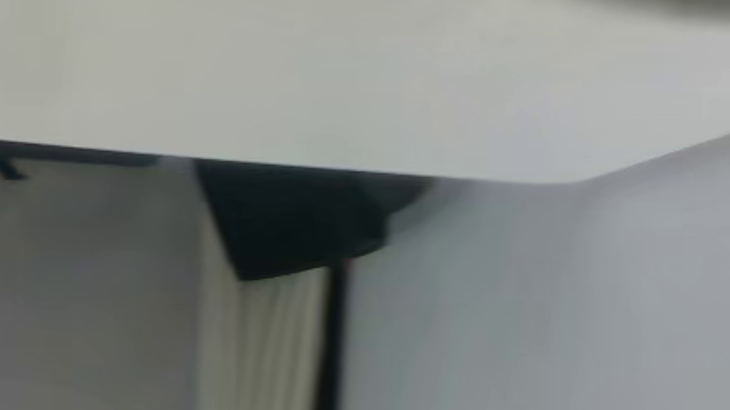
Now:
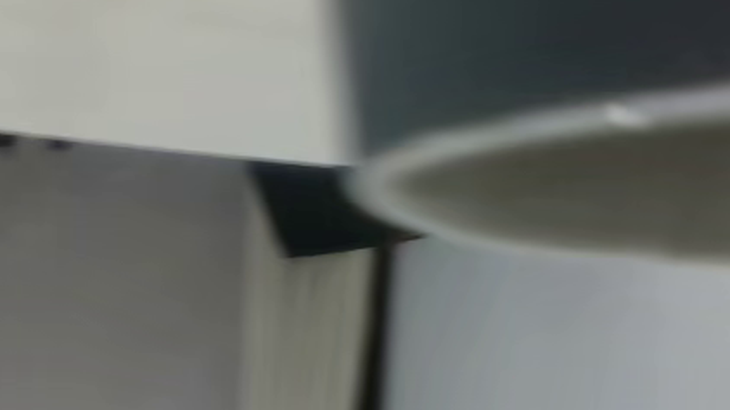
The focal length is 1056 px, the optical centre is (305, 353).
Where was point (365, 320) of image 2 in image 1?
[317, 344]
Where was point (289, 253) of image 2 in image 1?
[243, 277]
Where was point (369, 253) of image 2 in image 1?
[323, 272]
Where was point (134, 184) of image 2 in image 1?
[86, 214]
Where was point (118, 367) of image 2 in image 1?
[70, 397]
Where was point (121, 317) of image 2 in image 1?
[74, 346]
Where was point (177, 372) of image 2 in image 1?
[130, 402]
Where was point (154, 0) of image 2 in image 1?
out of view
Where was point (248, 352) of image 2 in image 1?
[201, 378]
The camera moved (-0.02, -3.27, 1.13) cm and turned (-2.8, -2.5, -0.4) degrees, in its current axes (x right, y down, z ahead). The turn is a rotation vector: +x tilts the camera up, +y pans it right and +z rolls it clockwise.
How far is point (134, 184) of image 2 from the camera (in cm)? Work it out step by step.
In image 1: (86, 214)
Lens distortion: small
Corrected for the turn = (86, 214) rotated by (2.8, 2.5, 0.4) degrees = (133, 161)
Disparity in y = 161 − 184 = -23 px
Pixels from centre = 161 − 353 = -192 px
Depth = (focal length × move down − pixels from centre × move ahead) ÷ disparity = (1056 × (-3.27) − (-192) × 1.13) ÷ (-23) = (-3453.12 − (-216.96)) ÷ (-23) = -3236.16 ÷ (-23) = 140.7 cm
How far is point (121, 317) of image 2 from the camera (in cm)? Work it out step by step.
In image 1: (74, 346)
Lens distortion: small
Corrected for the turn = (74, 346) rotated by (2.8, 2.5, 0.4) degrees = (122, 293)
Disparity in y = 293 − 317 = -24 px
Pixels from centre = 293 − 353 = -60 px
Depth = (focal length × move down − pixels from centre × move ahead) ÷ disparity = (1056 × (-3.27) − (-60) × 1.13) ÷ (-24) = (-3453.12 − (-67.8)) ÷ (-24) = -3385.32 ÷ (-24) = 141.1 cm
